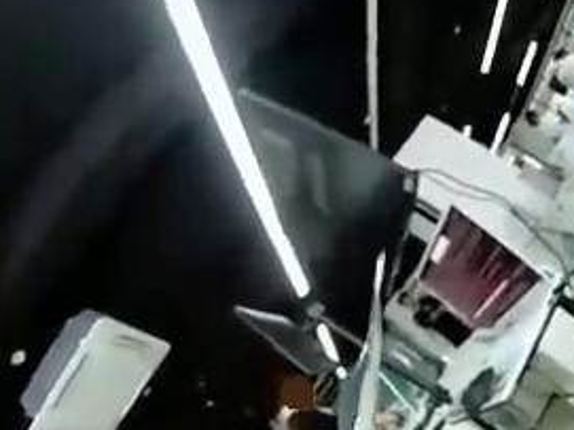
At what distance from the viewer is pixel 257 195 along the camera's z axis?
3.103 m

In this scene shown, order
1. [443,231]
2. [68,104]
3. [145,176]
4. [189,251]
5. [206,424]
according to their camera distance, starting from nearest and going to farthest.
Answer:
[443,231], [68,104], [145,176], [189,251], [206,424]

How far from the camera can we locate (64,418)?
2503mm

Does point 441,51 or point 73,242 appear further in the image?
point 441,51

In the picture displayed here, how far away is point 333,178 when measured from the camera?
2.679 ft

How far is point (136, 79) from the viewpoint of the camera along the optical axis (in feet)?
7.333

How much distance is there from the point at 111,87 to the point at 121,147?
372 mm

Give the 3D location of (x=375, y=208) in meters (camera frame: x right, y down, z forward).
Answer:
(0.159, -0.013, 0.799)

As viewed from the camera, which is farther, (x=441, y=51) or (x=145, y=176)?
(x=441, y=51)

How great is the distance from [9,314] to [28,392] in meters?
0.585

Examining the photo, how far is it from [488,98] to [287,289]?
3.769m

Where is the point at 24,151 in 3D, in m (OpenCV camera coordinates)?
(-1.301, -0.370, 1.944)

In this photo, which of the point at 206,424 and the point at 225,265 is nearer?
the point at 225,265

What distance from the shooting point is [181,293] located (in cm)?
339.6

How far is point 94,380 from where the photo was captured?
2608 millimetres

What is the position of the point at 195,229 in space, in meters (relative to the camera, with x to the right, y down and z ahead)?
(-0.654, 0.093, 3.188)

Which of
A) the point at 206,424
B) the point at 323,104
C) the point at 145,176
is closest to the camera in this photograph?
the point at 145,176

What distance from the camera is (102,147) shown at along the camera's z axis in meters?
2.298

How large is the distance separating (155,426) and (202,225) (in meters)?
2.166

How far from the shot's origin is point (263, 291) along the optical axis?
13.854 ft

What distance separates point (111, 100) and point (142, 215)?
2.706ft

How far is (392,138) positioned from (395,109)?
0.430 m

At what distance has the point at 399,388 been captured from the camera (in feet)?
4.748
